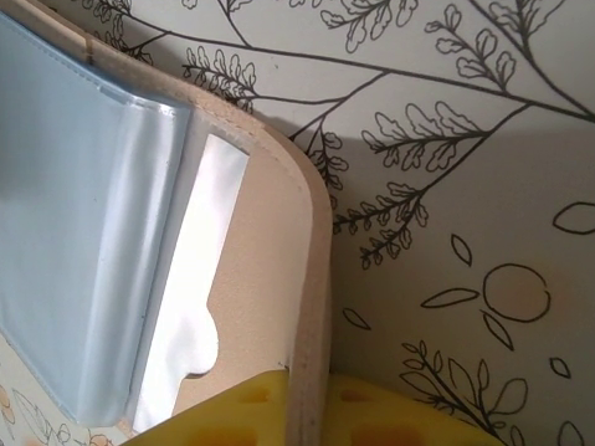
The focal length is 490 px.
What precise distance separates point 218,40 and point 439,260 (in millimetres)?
55

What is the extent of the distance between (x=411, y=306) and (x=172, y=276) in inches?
2.17

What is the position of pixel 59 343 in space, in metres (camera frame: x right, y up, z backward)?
(-0.065, -0.033, -0.132)

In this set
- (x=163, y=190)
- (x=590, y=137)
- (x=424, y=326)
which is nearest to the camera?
(x=590, y=137)

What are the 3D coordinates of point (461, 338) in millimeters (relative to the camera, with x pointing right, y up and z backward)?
(25, -18, -75)

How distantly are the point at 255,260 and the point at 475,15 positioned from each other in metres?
0.055

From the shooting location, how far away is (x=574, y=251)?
0.206 ft

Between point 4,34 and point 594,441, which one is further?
point 4,34

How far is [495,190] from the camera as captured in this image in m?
0.067

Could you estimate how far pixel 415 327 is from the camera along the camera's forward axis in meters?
0.079

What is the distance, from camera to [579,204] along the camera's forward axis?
0.200 ft

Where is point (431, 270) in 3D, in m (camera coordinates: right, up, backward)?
(0.021, -0.007, -0.075)

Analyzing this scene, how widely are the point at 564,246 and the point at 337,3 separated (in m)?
0.048

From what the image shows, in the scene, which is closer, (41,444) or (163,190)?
(163,190)

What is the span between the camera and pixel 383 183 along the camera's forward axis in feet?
0.250

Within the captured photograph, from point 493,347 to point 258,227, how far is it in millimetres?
44

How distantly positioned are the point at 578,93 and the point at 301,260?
0.161 ft

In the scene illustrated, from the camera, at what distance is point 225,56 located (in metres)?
0.088

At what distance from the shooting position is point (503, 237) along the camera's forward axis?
6.8 centimetres

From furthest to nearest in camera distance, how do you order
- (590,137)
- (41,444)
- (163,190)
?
(41,444) > (163,190) > (590,137)

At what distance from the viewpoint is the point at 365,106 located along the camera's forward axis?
0.245ft

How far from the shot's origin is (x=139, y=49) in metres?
0.101

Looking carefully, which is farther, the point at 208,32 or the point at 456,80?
the point at 208,32
